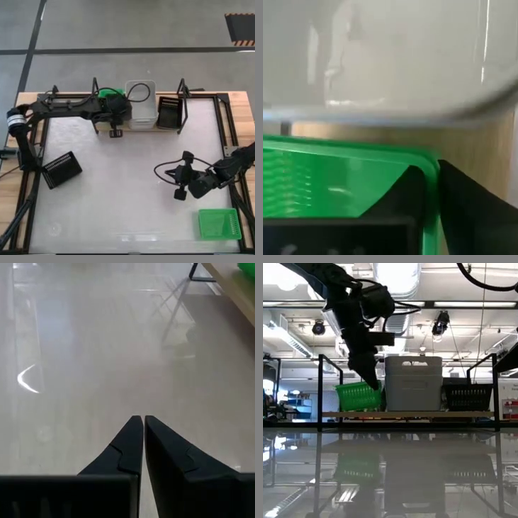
pre-approach TCP alignment for the green basket @ (315, 185) (cm; positive means left and down): [9.3, 6.0]
the green basket @ (315, 185) camera depth (cm): 20.2
